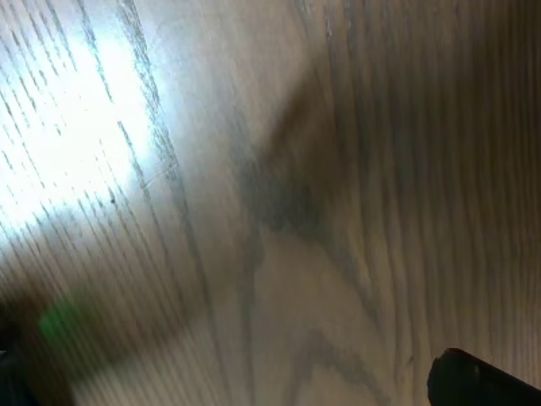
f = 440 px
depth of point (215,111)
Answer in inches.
7.4in

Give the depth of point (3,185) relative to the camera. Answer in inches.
7.8in

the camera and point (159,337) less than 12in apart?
Yep

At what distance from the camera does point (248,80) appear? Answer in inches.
7.2in

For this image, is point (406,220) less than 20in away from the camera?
Yep

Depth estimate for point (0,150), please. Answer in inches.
7.6in

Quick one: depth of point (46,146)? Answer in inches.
7.6in

